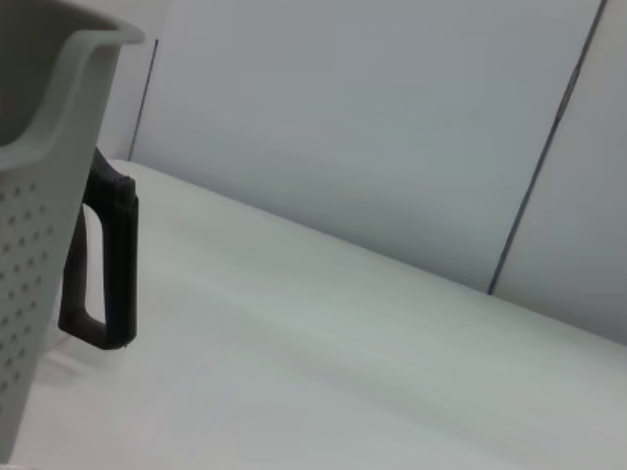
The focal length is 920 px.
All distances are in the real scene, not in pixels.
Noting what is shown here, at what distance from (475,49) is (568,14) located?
83 mm

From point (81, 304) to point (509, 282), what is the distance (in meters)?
0.49

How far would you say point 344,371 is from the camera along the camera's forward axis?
1.963 feet

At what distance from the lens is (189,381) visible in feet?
1.71

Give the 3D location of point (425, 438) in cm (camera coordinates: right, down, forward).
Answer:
(6.6, 12.0, 54.2)

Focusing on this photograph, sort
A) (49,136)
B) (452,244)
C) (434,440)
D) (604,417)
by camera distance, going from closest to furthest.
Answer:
(49,136)
(434,440)
(604,417)
(452,244)

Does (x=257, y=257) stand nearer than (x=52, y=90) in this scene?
No

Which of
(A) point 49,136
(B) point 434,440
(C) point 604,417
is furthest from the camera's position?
(C) point 604,417

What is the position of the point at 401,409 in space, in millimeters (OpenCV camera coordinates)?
(54, 108, 568)

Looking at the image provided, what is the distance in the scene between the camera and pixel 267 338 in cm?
61.1

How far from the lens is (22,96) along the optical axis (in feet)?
1.27

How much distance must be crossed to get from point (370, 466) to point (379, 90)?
461 millimetres

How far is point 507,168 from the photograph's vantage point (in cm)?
85.4

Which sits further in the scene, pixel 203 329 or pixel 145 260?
pixel 145 260

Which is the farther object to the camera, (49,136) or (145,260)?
(145,260)

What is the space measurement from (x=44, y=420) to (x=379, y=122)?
20.27 inches

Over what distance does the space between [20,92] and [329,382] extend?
27.5 cm

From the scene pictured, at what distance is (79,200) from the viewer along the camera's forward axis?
352mm

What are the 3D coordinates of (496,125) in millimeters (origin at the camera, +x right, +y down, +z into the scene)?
(167, -100, 849)

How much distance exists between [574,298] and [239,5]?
41.8 centimetres

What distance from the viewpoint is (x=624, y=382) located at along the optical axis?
746 millimetres

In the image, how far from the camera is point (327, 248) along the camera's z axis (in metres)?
0.85

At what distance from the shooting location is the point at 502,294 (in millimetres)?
878
